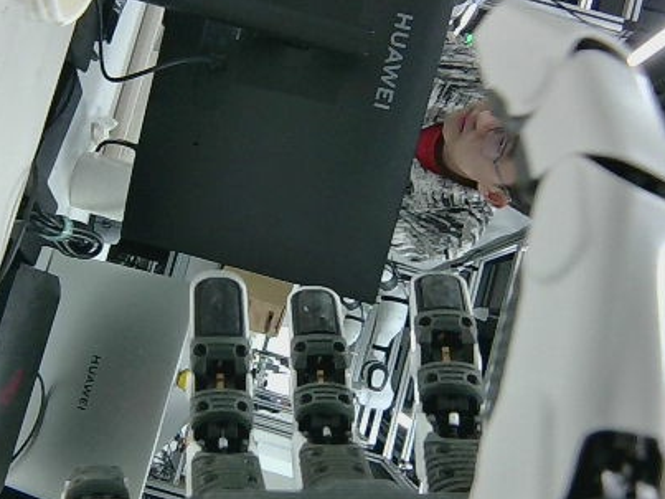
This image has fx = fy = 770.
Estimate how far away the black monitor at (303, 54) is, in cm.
88.8
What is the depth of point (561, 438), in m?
0.084
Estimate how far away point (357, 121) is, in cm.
85.0
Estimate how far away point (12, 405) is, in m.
0.866
